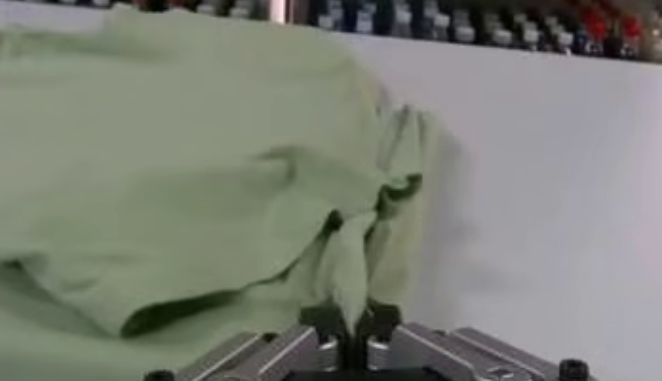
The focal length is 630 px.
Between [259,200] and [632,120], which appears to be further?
[632,120]

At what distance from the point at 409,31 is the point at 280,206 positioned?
43.87 inches

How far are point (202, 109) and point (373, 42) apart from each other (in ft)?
0.646

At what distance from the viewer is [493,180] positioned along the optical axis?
0.357m

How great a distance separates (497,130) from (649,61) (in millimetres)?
1141

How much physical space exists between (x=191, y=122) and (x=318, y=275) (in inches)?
5.98

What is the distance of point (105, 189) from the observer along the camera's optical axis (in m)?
0.314

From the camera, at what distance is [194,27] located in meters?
0.512

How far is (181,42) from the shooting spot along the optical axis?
0.487m

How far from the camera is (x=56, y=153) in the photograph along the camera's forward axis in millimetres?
348

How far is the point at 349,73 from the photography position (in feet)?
1.466

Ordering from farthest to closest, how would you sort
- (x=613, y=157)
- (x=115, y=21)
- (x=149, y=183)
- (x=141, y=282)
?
1. (x=115, y=21)
2. (x=613, y=157)
3. (x=149, y=183)
4. (x=141, y=282)

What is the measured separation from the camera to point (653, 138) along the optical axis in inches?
16.48

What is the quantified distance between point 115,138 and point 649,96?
39.0cm

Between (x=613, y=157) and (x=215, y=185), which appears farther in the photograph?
(x=613, y=157)

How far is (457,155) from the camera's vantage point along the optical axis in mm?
379

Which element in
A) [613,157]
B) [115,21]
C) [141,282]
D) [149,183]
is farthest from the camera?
[115,21]

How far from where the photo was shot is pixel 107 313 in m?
0.256

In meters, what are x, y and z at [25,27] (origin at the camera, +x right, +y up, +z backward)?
(-0.241, 0.128, -0.518)

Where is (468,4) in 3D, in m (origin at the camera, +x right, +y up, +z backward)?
(0.336, 0.448, -1.531)

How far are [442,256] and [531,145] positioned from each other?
0.142 metres

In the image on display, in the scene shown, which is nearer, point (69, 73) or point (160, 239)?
point (160, 239)

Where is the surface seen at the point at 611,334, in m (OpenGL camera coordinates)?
(0.117, -0.060, -0.253)
